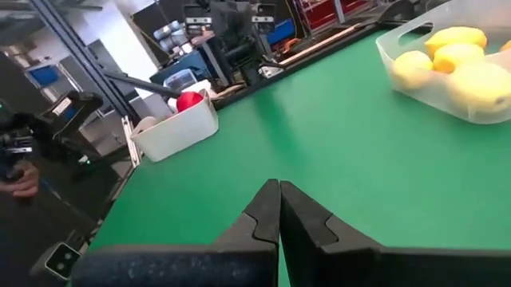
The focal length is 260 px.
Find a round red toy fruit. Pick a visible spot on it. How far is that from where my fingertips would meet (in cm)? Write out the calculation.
Where the fingertips would meet: at (282, 190), depth ~ 10.9 cm
Round red toy fruit: at (190, 98), depth ~ 57.0 cm
Ahead = object depth - fingertip depth = 57.0 - 10.9 = 46.1 cm
Right of the fingertips ~ -15.6 cm
Down from the fingertips ~ -12.3 cm
Straight-line distance = sqrt(ahead**2 + right**2 + down**2) = sqrt(46.1**2 + (-15.6)**2 + (-12.3)**2) = 50.2 cm
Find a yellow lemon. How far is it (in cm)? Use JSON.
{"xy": [412, 67], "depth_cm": 33.4}
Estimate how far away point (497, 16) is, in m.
0.336
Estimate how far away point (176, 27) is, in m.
2.577
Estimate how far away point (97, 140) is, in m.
3.707
